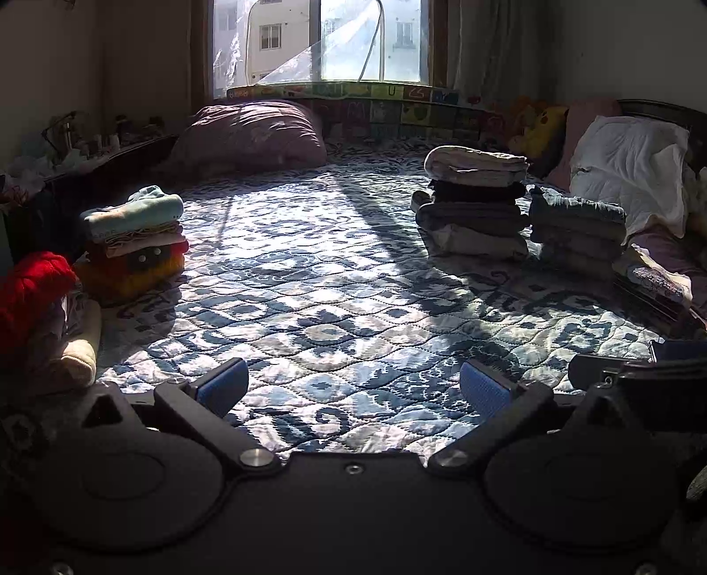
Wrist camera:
depth offset pixel [374, 9] relative to the blue patterned quilt near [336, 283]: 81 centimeters
further back: pixel [163, 367] or pixel [161, 79]: Pixel [161, 79]
pixel [286, 129] z distance from camera: 129 centimeters
